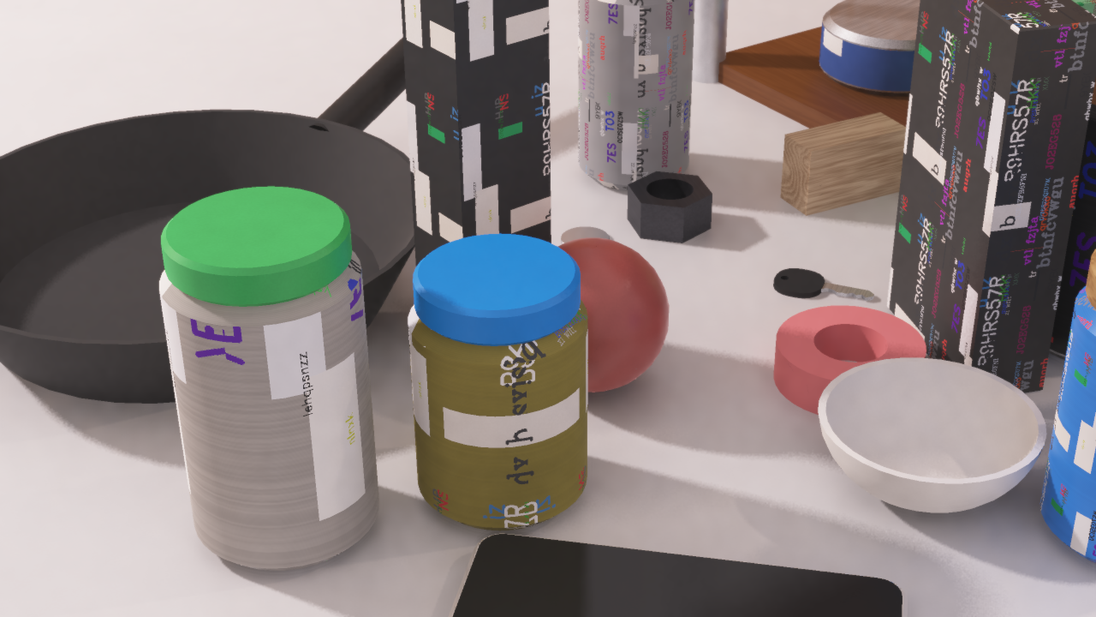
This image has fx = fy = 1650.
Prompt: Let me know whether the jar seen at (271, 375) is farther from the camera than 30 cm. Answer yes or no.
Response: yes

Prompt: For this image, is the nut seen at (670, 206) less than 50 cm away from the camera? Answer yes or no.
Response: no

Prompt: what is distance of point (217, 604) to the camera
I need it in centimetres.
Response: The camera's distance to point (217, 604) comes out to 60.3 cm.

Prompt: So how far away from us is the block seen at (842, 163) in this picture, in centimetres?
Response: Measured from the camera, the block seen at (842, 163) is 86.1 cm away.

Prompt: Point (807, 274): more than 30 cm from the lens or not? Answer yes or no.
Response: yes

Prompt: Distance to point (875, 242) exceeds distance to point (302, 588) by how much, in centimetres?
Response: Compared with point (302, 588), point (875, 242) is farther from the lens by 22.9 cm.

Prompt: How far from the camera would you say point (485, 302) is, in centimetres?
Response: The estimated depth of point (485, 302) from the camera is 59.2 cm.

